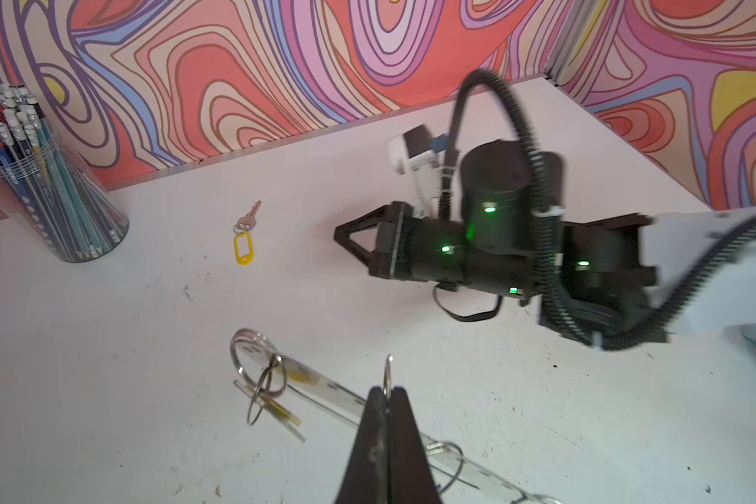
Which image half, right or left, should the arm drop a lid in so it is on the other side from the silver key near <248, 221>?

Right.

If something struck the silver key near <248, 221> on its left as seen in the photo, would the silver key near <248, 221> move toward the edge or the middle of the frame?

The middle.

